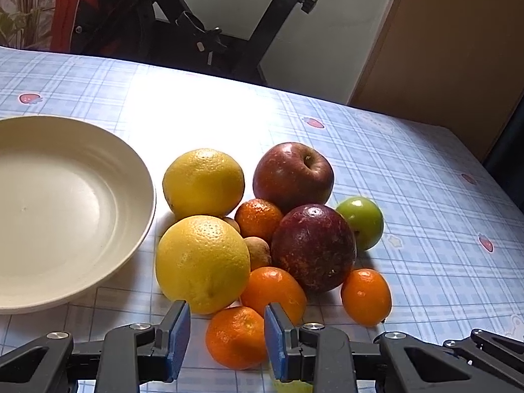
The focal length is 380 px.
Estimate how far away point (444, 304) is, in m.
0.286
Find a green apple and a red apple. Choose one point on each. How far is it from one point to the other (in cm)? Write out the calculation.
Green apple: pixel (363, 214), depth ~ 28.2 cm
Red apple: pixel (293, 176), depth ~ 27.8 cm
Difference in the image plane ~ 6.4 cm
Depth difference = 28.2 - 27.8 = 0.4 cm
Total distance = sqrt(difference in the image plane**2 + depth difference**2) = sqrt(6.4**2 + 0.4**2) = 6.4 cm
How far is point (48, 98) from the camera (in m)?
0.365
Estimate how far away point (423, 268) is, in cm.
31.4
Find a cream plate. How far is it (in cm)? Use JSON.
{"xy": [19, 214], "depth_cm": 24.0}
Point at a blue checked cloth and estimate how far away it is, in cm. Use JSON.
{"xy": [460, 260], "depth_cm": 33.7}
